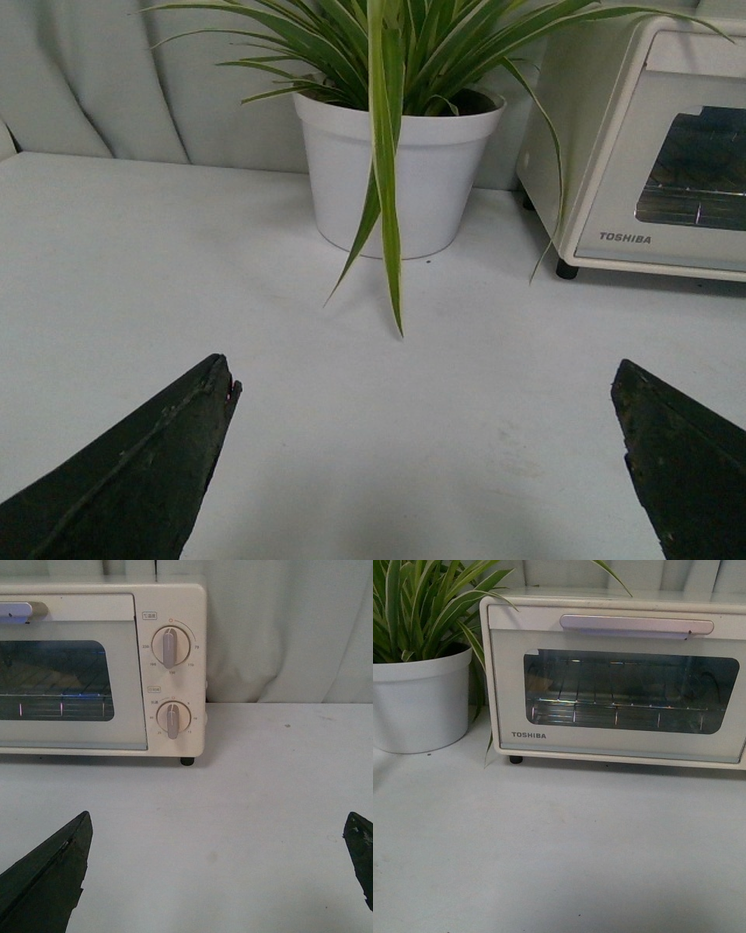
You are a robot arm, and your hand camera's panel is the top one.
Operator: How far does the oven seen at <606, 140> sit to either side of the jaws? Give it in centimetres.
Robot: Right by 14.8 centimetres
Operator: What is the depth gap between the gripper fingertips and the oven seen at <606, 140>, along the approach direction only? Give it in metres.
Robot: 0.241 metres
